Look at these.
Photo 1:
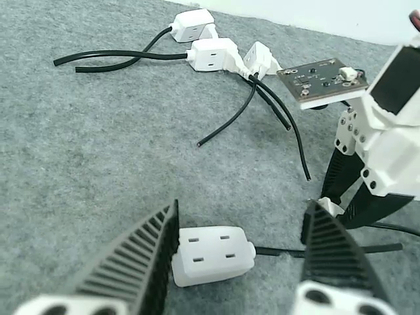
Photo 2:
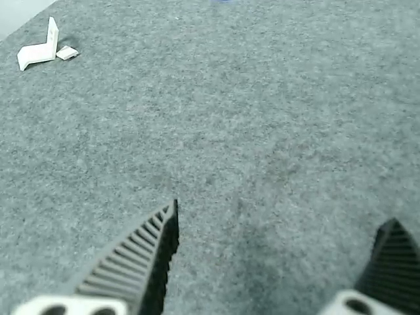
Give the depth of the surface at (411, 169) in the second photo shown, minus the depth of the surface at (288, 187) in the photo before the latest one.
-5.4 cm
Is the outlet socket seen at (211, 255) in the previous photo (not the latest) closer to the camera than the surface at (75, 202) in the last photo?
Yes
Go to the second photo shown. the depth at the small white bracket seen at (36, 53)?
32.8 cm
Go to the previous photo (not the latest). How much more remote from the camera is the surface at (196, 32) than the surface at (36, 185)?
15.7 cm
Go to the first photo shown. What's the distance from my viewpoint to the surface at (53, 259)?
16.2 cm
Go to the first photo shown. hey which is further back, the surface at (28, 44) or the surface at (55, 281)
The surface at (28, 44)
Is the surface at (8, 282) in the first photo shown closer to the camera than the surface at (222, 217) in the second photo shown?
Yes
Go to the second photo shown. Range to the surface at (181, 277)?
17.8 cm
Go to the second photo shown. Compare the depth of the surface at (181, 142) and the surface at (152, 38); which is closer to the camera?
The surface at (181, 142)
